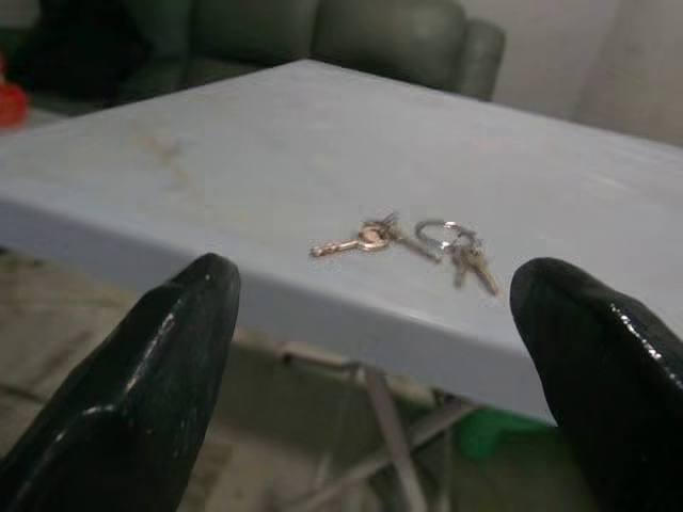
1. Camera distance of point [185, 365], in cm?
7.0
2. Tell me how far it is between point [477, 214] and point [185, 365]. (Unit: cm)
31.7
3. Find the distance between point [554, 242] and point [302, 139]. (Unit: cm)
26.2
